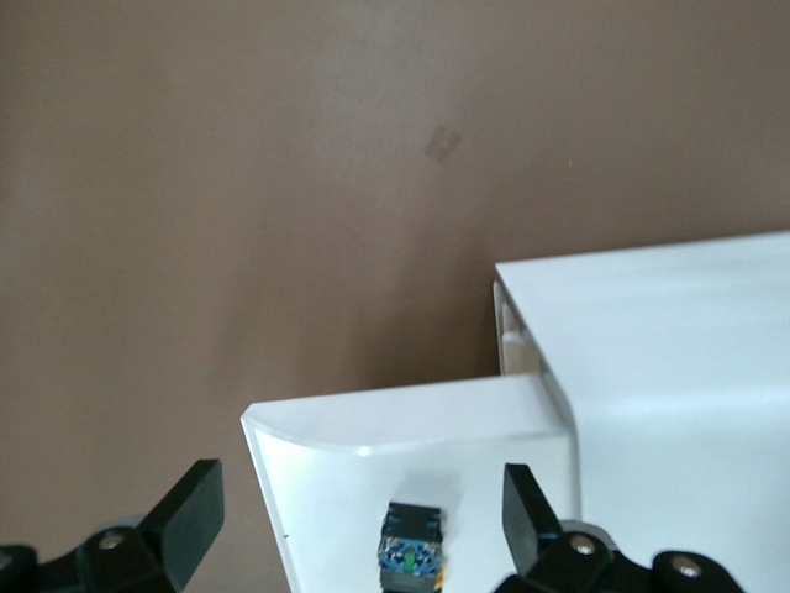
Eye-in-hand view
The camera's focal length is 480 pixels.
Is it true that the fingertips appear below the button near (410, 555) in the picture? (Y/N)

N

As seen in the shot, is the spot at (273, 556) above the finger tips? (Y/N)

N

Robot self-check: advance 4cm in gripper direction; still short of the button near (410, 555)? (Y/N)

Y

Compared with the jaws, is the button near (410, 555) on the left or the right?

right

